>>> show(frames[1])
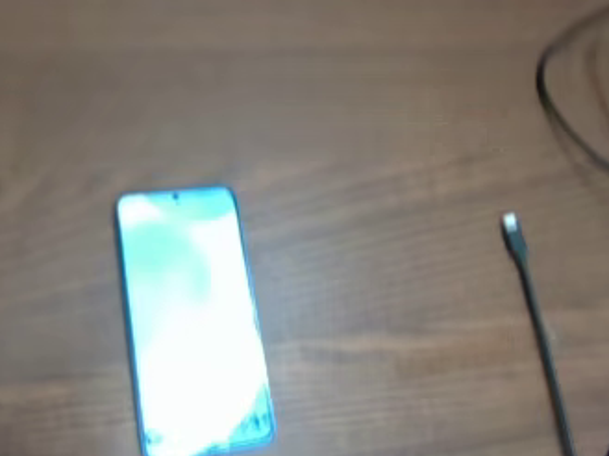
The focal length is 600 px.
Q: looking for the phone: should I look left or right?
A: Left.
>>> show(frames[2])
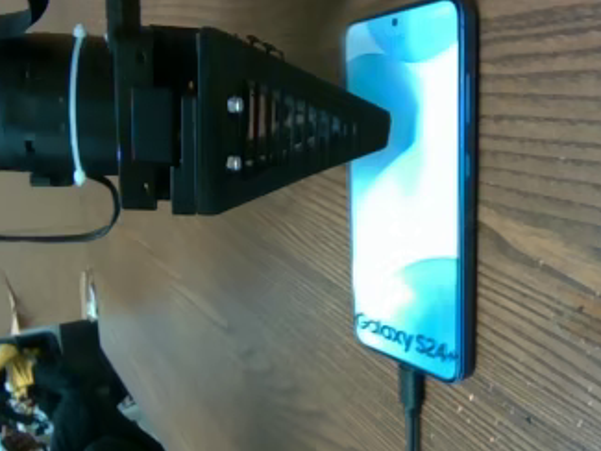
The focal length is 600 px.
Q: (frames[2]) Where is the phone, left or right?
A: Right.
